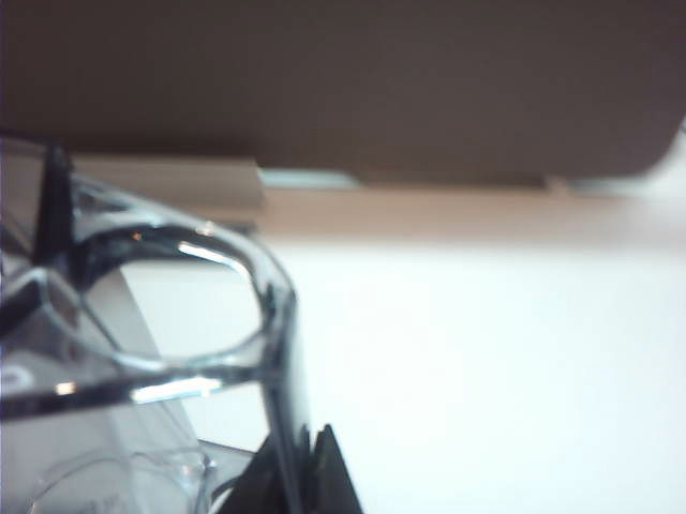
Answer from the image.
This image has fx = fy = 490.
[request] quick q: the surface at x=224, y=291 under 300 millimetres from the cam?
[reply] Nope
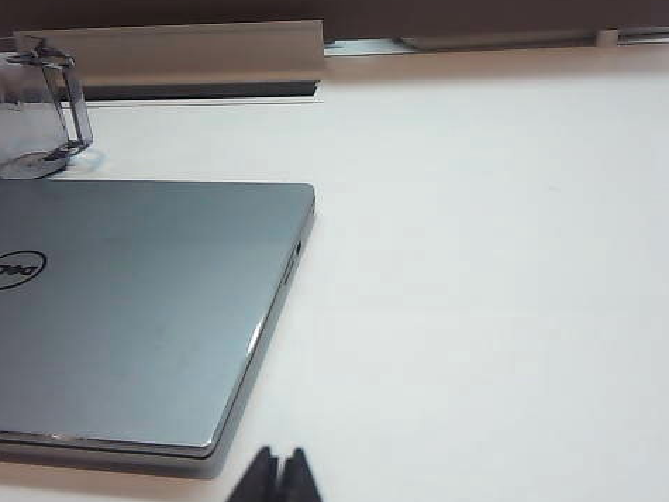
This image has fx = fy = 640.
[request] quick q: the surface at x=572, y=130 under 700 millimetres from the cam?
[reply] Yep
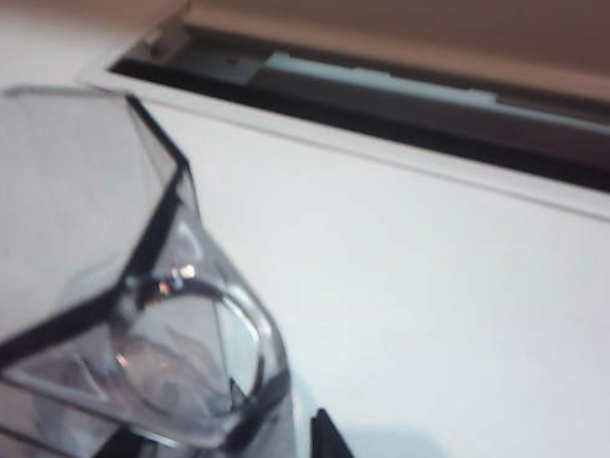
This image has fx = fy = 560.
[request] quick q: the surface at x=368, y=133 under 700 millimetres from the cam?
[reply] Yep
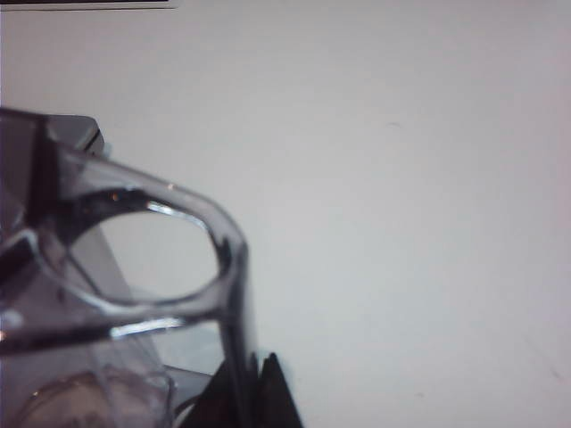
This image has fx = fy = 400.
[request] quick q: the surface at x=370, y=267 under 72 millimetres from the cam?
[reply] Nope
